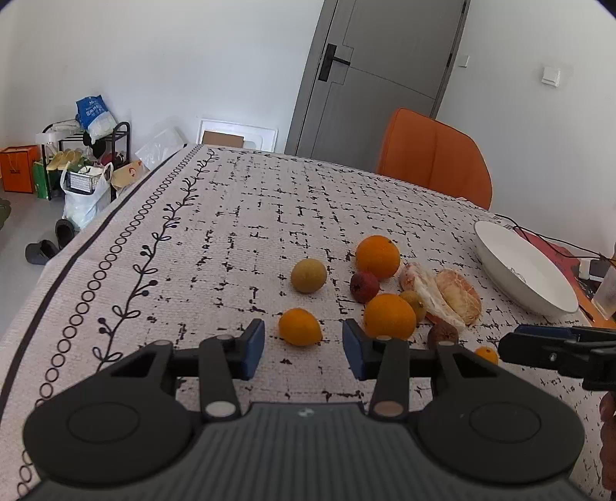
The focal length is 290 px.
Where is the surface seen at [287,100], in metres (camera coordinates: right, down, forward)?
(-0.109, -0.895, 1.459)

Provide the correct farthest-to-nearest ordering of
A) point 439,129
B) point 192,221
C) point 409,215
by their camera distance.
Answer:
point 439,129, point 409,215, point 192,221

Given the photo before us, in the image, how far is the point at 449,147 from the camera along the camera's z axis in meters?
0.81

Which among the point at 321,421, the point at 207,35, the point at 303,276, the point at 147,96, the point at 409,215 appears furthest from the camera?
the point at 147,96

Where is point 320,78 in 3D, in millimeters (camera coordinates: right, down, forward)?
(82, -1012, 1392)

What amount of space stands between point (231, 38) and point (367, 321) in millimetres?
1671

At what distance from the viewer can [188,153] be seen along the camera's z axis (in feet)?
1.28

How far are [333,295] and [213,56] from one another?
5.356ft

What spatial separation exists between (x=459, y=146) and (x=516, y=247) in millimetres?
578

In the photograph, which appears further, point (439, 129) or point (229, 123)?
point (229, 123)

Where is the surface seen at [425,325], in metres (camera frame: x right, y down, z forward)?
(0.098, 0.055, 0.219)

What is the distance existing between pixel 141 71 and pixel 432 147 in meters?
1.60

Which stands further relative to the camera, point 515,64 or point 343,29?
point 343,29

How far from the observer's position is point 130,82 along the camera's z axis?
1229mm

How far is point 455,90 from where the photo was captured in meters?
1.34

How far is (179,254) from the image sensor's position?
20.9cm

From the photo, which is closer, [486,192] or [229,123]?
[486,192]

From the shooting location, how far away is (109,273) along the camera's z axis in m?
0.17

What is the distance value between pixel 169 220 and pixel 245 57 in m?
1.51

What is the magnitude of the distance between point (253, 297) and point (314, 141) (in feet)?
5.22

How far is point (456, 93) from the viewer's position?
1.34 meters

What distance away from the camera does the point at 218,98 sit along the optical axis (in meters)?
1.40

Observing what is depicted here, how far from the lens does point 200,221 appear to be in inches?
10.01
